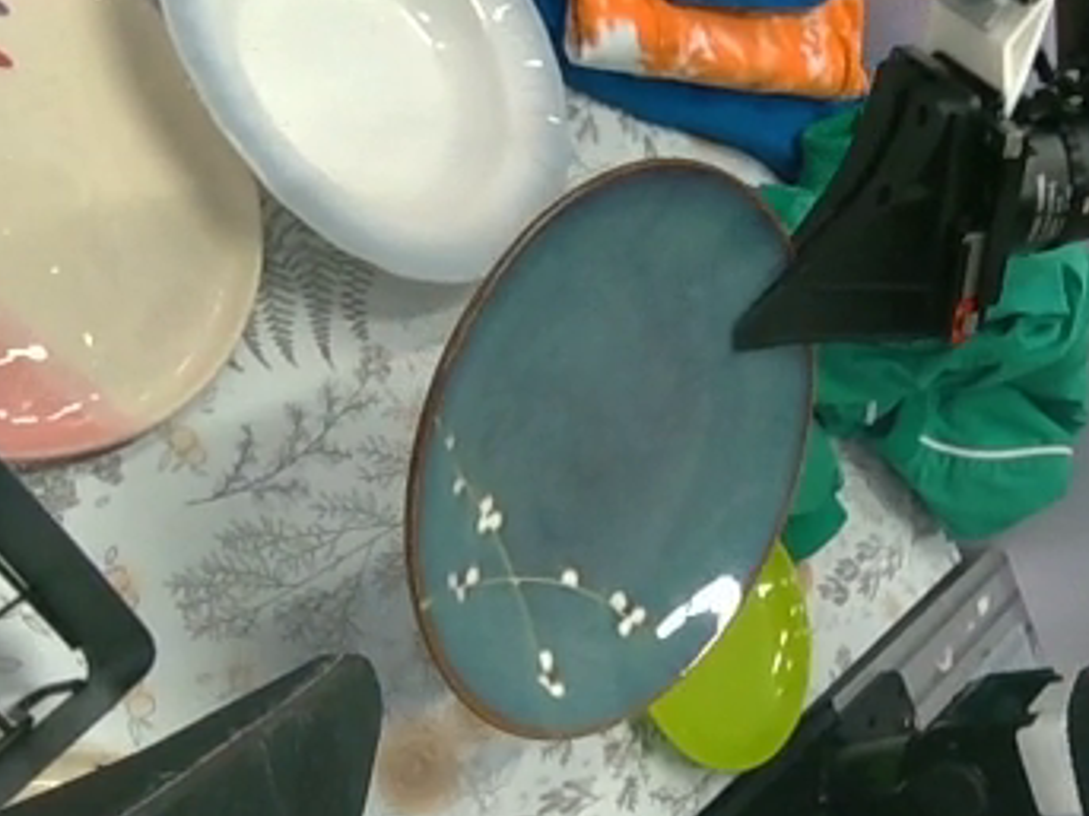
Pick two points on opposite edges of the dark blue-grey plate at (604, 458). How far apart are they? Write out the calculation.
True size ~ 20.8 cm
Edge pixels: (514, 733), (703, 167)
Apparent size = sqrt((703 - 514)**2 + (733 - 167)**2) = 597 px
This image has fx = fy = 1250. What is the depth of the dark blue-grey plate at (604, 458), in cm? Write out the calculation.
Distance = focal length * true size / apparent size = 1250 * 20.8 / 597 = 43.6 cm
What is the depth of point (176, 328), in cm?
47.1
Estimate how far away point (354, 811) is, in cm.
14.1
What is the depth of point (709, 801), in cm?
66.3
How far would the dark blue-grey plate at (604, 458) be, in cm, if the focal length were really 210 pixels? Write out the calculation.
Distance = focal length * true size / apparent size = 210 * 20.8 / 597 = 7.3 cm
